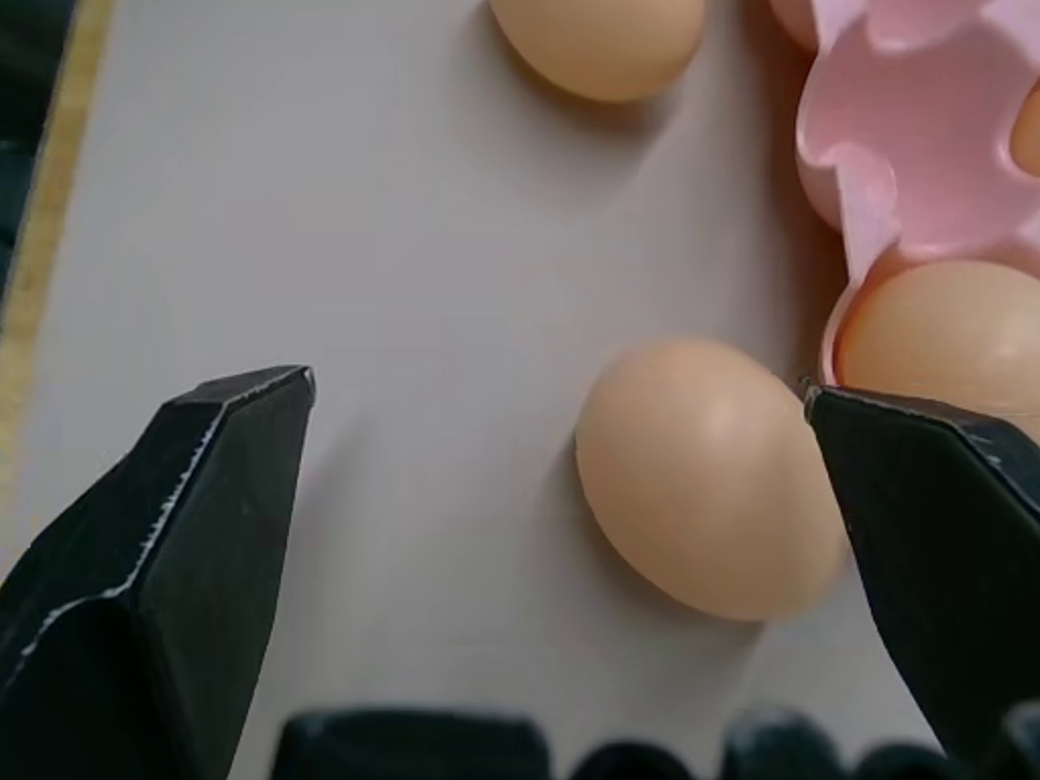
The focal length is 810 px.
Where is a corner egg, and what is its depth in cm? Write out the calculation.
Position in the image: (711, 477)
Edge pixels: (658, 341), (751, 620)
Apparent size = √((751 − 658)² + (620 − 341)²) = 294 px
Physical size ≈ 4.6 cm
Depth = focal length × physical size ÷ apparent size = 810 × 4.6 ÷ 294 = 12.7 cm
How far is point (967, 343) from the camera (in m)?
0.127
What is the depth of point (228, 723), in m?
0.070
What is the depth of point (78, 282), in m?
0.139
